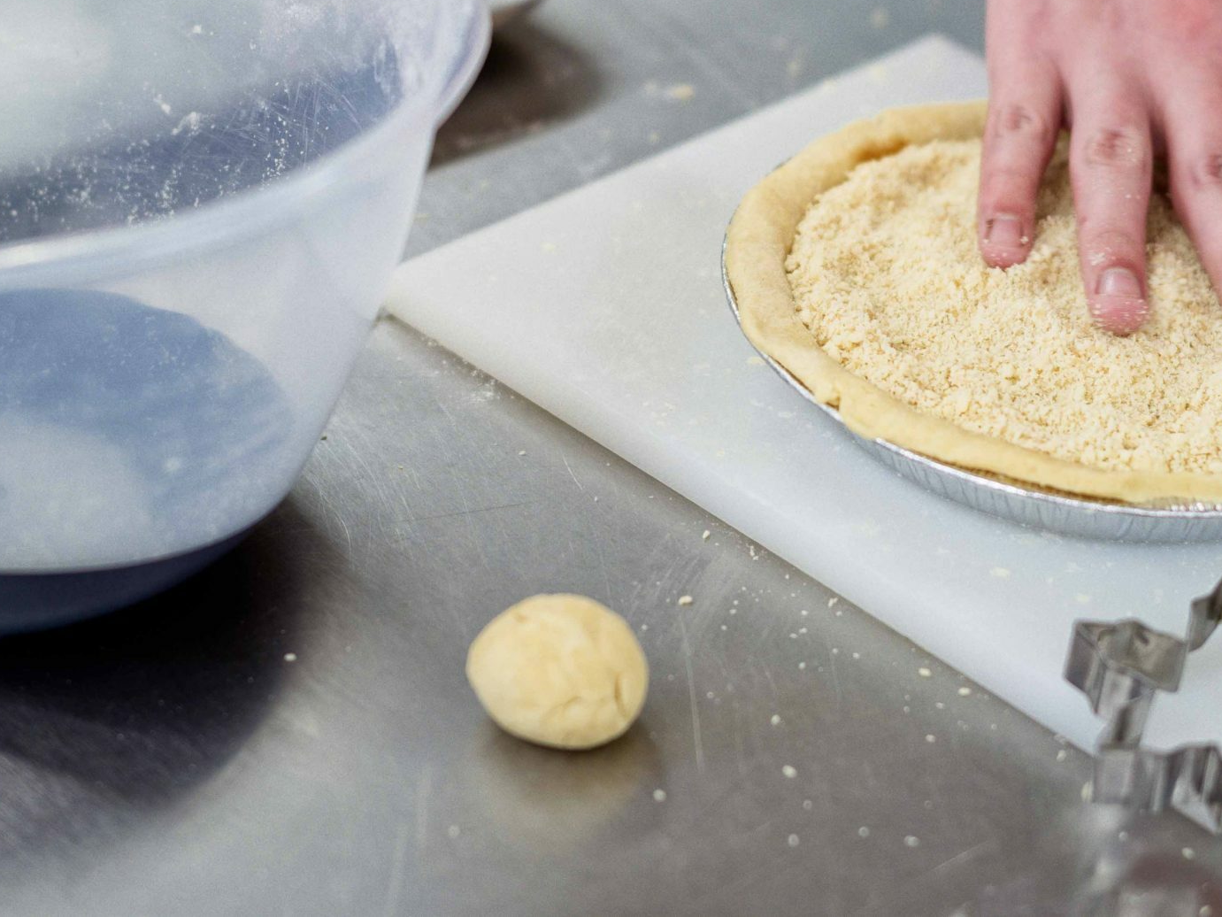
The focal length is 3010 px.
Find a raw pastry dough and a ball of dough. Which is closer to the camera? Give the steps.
Raw pastry dough: pixel (1100, 451), depth ≈ 83.7 cm
Ball of dough: pixel (558, 673), depth ≈ 75.5 cm
Compare the depths: 75.5 < 83.7
Closer: ball of dough
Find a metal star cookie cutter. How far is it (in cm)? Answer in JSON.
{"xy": [1204, 770], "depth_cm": 74.0}
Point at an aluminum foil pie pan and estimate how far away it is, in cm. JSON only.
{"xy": [1145, 514], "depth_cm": 81.5}
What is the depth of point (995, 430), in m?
0.845
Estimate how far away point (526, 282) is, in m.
0.935
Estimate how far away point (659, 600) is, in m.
0.822
